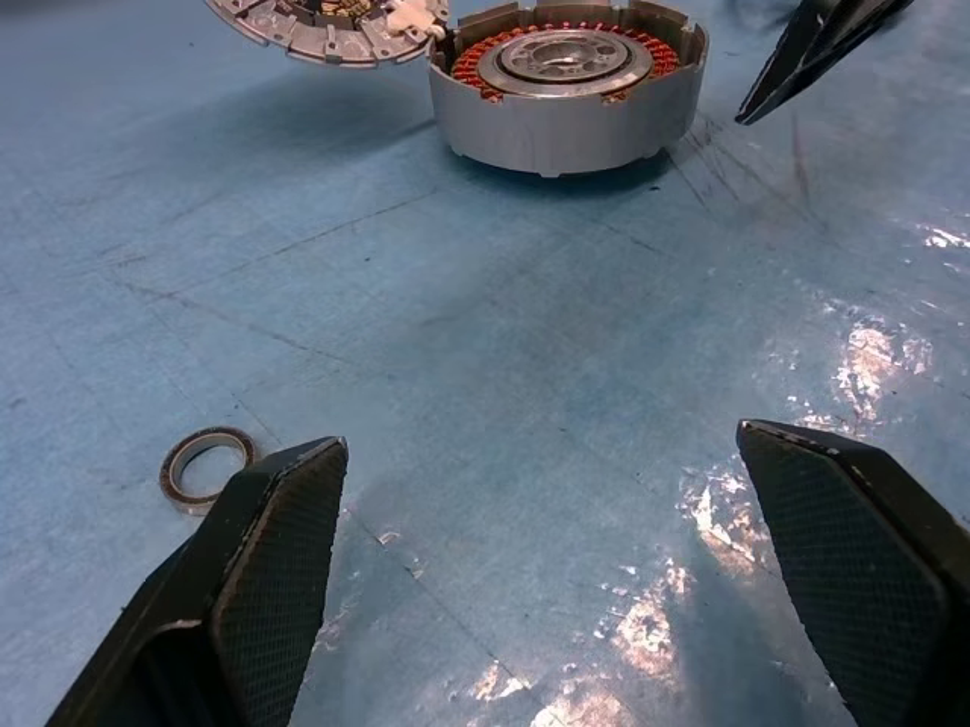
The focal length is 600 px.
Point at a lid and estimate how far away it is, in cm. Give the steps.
Pixel: (355, 34)
Endpoints: (243, 34), (441, 34)
Apparent span = 441 - 243 = 198 px
Real span ≈ 6.7 cm
Depth = focal length · real span / apparent span = 600 · 6.7 / 198 = 20.3 cm
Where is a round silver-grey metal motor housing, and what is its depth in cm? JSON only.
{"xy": [594, 114], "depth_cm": 17.4}
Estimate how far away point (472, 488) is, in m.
0.126
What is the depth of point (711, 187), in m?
0.198
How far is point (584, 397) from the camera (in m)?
0.141
